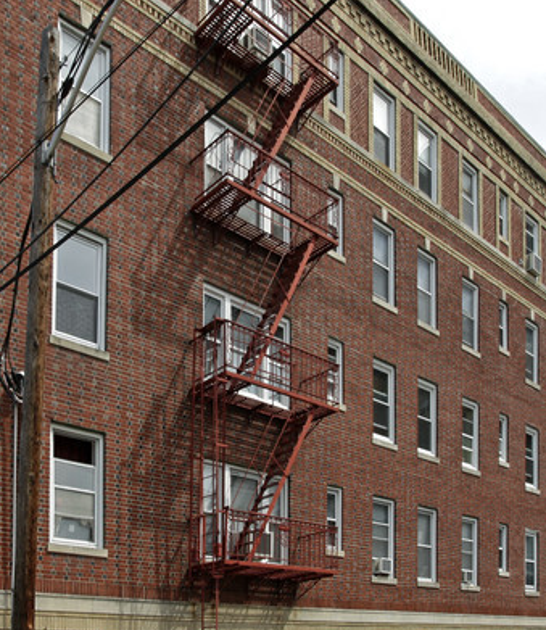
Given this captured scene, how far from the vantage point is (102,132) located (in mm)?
20108

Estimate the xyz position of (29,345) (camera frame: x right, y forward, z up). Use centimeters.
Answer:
(-253, 1333, -32)

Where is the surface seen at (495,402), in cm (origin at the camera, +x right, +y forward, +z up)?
(557, 3341, -216)

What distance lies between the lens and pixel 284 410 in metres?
22.9

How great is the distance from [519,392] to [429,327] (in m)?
5.88

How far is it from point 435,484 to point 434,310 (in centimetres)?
411

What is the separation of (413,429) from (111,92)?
11.8 meters

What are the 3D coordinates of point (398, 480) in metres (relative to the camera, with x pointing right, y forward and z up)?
(2.62, 27.87, -3.47)

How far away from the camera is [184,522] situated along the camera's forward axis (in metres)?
20.6

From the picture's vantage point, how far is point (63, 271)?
19.0m

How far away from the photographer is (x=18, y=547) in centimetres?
1306

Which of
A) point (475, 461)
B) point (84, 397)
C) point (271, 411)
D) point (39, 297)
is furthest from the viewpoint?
point (475, 461)

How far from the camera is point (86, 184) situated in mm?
19611

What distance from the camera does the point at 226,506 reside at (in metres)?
21.3

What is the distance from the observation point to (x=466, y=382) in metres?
31.8

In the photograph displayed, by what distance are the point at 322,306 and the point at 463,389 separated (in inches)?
281

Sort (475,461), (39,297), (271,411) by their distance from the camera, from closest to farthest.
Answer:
(39,297)
(271,411)
(475,461)

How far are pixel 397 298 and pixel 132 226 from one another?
9931 millimetres

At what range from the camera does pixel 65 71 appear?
65.7ft

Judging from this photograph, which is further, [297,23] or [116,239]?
[297,23]

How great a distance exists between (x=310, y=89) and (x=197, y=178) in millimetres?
3646

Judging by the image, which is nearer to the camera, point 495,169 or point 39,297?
point 39,297
